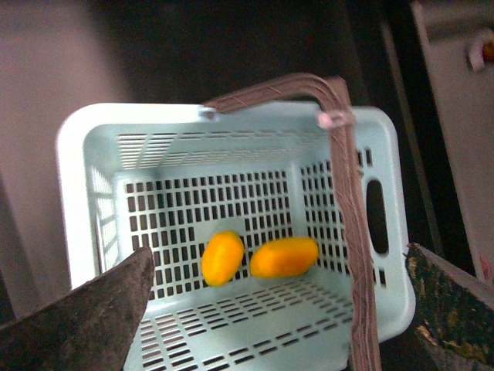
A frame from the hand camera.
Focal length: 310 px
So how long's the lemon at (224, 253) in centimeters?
About 8.2 cm
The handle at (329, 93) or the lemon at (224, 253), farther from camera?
The lemon
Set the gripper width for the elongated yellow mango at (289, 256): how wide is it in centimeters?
About 6.0 cm
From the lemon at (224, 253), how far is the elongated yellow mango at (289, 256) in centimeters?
About 11.0 cm
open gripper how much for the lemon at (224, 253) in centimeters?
About 5.6 cm
